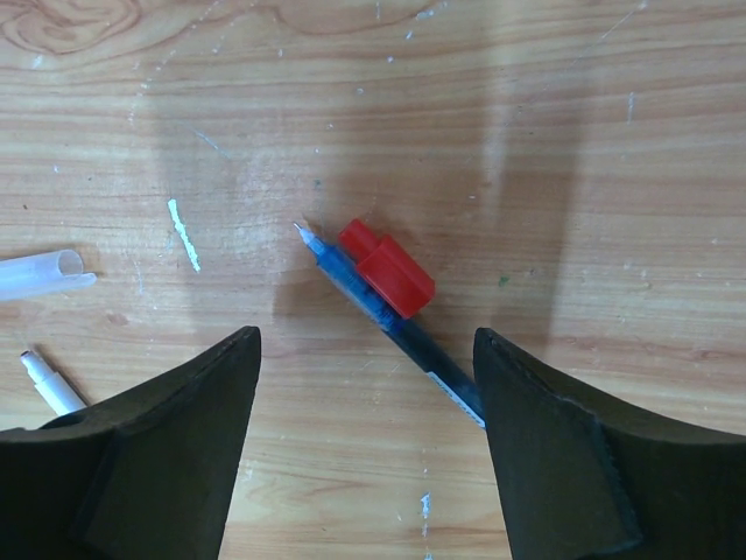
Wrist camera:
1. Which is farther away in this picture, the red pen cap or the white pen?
The white pen is deeper.
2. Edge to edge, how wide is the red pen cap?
The red pen cap: about 0.015 m.
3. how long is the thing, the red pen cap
It's 0.034 m long.
